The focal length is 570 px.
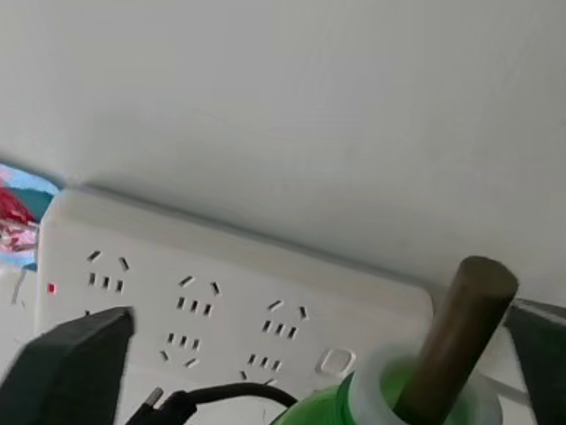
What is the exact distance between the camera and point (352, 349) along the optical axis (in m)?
0.281

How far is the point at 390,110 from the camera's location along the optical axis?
225 millimetres

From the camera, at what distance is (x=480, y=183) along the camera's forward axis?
0.794 feet

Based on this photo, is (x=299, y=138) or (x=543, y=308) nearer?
(x=543, y=308)

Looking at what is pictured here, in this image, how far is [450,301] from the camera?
0.074m

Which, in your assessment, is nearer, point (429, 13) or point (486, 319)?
point (486, 319)

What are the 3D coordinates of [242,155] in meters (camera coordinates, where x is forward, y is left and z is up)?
(0.251, 0.018, 0.024)

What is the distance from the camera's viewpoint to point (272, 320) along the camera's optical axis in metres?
0.276

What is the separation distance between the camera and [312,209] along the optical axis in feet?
0.872

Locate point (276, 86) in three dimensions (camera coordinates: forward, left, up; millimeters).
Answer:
(225, 3, 48)

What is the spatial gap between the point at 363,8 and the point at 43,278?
0.637ft

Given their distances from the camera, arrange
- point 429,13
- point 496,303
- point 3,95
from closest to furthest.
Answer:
point 496,303
point 429,13
point 3,95

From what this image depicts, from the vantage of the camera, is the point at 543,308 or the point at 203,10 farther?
the point at 203,10

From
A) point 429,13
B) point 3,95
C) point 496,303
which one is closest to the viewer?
point 496,303

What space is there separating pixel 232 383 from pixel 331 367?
0.054 m

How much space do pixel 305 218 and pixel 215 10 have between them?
0.337 feet

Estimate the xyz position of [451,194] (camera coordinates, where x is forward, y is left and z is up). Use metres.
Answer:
(0.249, -0.073, 0.007)

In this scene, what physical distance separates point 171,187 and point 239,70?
2.84 inches

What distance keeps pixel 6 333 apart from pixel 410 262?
26.9cm

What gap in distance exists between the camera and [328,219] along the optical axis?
26.8 cm

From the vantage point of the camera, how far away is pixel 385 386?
8.2 centimetres

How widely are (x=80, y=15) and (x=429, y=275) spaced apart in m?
0.192

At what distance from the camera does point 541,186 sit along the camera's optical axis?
0.238m
